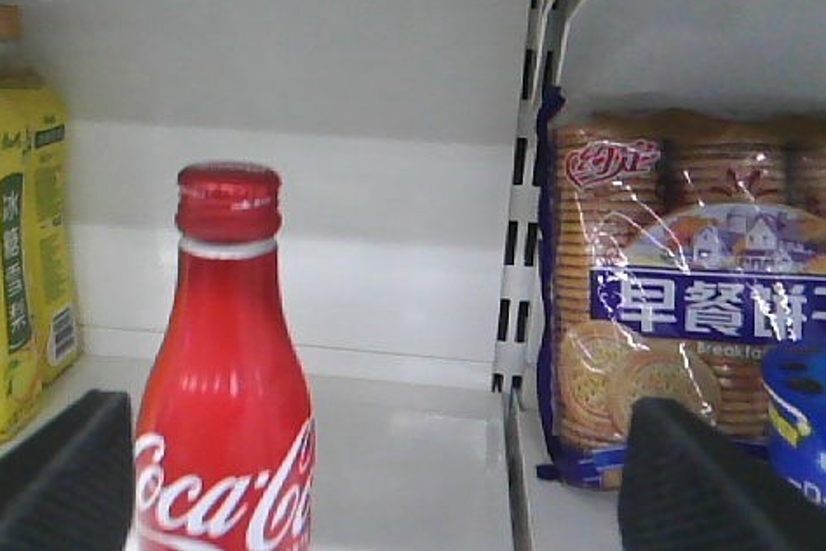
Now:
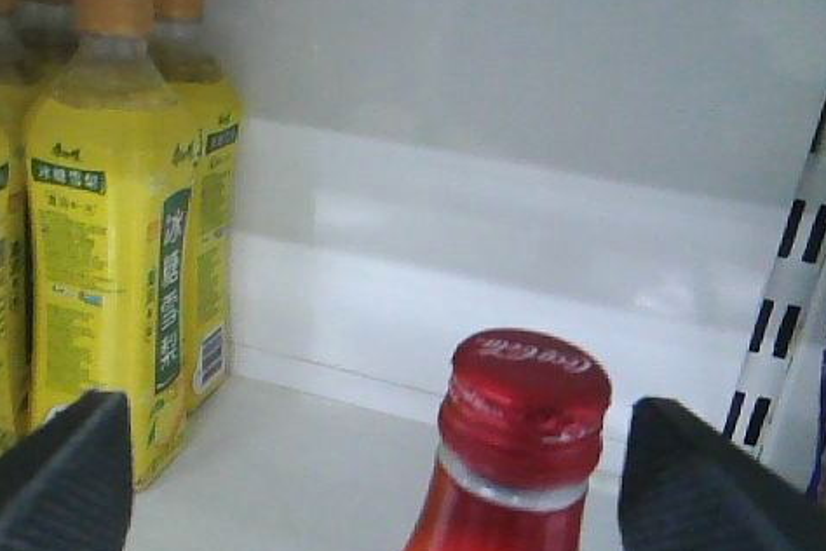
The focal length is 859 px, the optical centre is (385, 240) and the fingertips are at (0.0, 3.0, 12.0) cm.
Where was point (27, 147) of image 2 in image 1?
out of view
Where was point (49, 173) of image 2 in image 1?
out of view
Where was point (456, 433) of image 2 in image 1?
[187, 221]
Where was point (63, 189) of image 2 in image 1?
out of view
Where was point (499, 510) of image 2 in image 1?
[218, 263]
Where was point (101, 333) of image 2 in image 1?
out of view
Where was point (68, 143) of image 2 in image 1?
out of view
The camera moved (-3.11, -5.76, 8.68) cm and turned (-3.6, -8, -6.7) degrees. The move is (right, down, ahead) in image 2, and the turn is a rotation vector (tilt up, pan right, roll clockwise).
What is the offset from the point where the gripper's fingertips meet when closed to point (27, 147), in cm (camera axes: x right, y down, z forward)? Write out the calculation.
Same point in image 1: out of view, so can't triangulate
Estimated depth ≈ 33.7 cm
Right of the camera = (x - centre x) · depth / focal length = (27 - 385) · 33.7 / 859 = -14.0 cm
Down from the camera = (y - centre y) · depth / focal length = (147 - 240) · 33.7 / 859 = -3.6 cm
Offset = (right, down, depth) - fingertips = (-14.0, -3.6, 33.7) - (0.0, 3.0, 12.0) = (-14.0, -6.6, 21.7) cm
Between the fingers? no
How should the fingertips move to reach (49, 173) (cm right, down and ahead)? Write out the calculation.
Same point in image 1: out of view, so can't triangulate
Estimated depth ≈ 33.6 cm
Right of the camera = (x - centre x) · depth / focal length = (49 - 385) · 33.6 / 859 = -13.1 cm
Down from the camera = (y - centre y) · depth / focal length = (173 - 240) · 33.6 / 859 = -2.6 cm
Offset = (right, down, depth) - fingertips = (-13.1, -2.6, 33.6) - (0.0, 3.0, 12.0) = (-13.1, -5.6, 21.6) cm
Between the fingers? no
